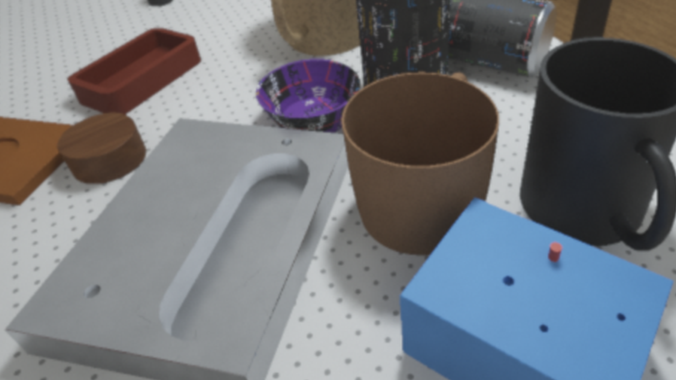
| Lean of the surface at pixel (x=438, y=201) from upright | 2° |
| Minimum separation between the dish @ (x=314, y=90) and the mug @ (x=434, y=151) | 0.048 metres |
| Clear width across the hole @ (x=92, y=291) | 0.009 metres |
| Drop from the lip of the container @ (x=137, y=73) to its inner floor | 0.018 metres |
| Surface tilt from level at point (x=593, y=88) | 90° |
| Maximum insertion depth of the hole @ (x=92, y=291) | 0.004 metres |
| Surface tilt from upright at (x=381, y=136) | 4° |
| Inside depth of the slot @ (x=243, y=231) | 0.020 metres |
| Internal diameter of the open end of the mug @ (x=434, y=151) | 0.090 metres |
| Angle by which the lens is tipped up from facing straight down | 46° |
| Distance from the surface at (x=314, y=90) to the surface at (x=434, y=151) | 0.136 metres |
